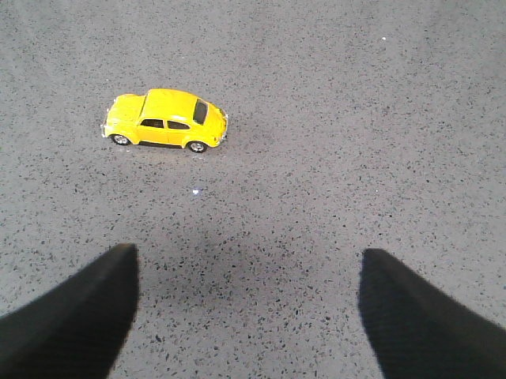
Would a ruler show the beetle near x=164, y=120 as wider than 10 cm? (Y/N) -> N
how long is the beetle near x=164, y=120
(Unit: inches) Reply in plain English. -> The physical length of the beetle near x=164, y=120 comes to roughly 4.2 in.
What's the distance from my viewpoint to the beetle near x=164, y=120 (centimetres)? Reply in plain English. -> The beetle near x=164, y=120 lies at roughly 32.6 cm from the camera.
